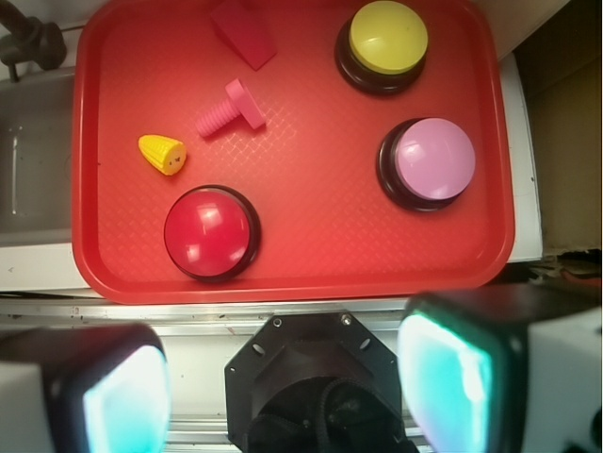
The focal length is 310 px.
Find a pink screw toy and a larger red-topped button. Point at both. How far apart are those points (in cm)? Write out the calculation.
Pink screw toy: at (231, 108), depth ≈ 26.9 cm
Larger red-topped button: at (209, 233), depth ≈ 25.6 cm
Difference across the image ≈ 11.0 cm
Depth difference = 26.9 − 25.6 = 1.3 cm
Total distance = √(difference across the image² + depth difference²) = √(11.0² + 1.3²) = 11.1 cm
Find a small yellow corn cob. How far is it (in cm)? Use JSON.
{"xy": [162, 154], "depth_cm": 26.1}
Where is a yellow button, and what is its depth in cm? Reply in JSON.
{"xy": [386, 42], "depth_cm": 26.7}
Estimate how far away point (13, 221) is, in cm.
29.4
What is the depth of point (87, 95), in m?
0.282
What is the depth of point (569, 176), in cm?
26.8
